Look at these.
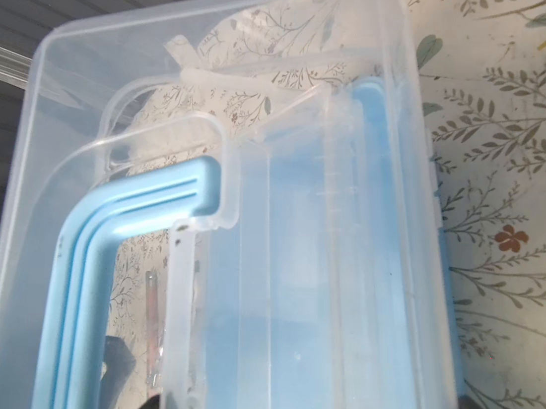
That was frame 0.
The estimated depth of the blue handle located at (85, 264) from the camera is 4 inches.
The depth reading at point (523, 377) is 6 inches.
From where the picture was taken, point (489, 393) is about 6 inches away.
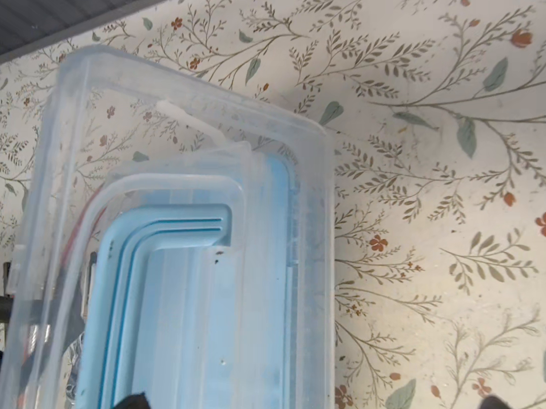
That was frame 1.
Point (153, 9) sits 20 inches from the camera.
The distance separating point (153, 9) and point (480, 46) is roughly 17 inches.
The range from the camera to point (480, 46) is 11 inches.
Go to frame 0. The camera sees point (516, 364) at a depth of 6 inches.
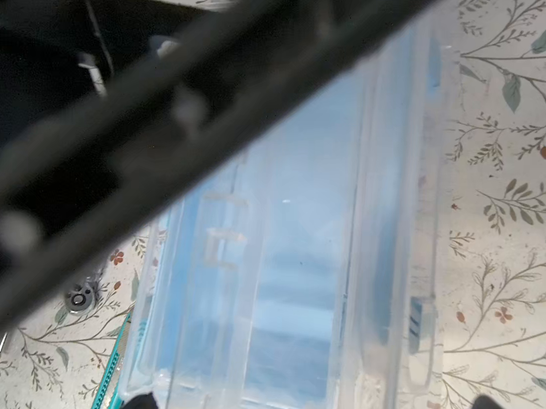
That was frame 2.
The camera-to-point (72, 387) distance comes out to 15 inches.
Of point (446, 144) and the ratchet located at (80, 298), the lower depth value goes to point (446, 144).
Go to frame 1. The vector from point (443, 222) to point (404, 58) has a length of 6 inches.
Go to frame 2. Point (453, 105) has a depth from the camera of 12 inches.
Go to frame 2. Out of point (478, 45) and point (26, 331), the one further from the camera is point (26, 331).
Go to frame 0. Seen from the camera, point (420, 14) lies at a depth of 9 inches.
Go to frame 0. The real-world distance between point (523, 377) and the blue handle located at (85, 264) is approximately 8 inches.
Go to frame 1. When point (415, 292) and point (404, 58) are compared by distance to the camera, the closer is point (415, 292).
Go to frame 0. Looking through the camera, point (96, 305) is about 4 inches away.
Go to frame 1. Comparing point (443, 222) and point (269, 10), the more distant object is point (269, 10).
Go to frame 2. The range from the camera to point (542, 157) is 10 inches.
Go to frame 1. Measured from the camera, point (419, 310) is 10 inches away.
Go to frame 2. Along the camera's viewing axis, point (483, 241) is 10 inches out.
